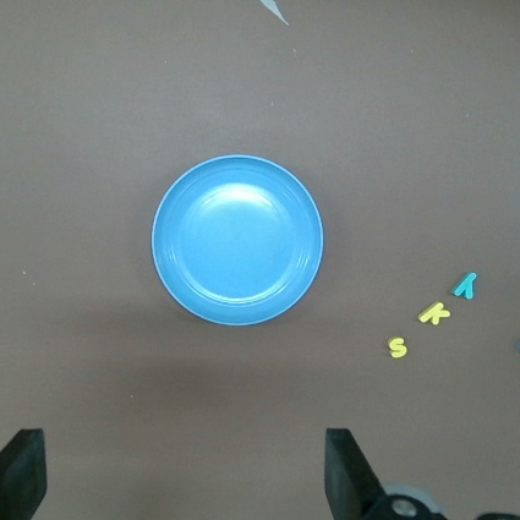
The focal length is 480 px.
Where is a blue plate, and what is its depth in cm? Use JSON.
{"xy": [239, 241], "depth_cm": 56.5}
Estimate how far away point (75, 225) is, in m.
0.569
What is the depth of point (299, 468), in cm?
60.3
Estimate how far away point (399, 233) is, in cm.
57.1
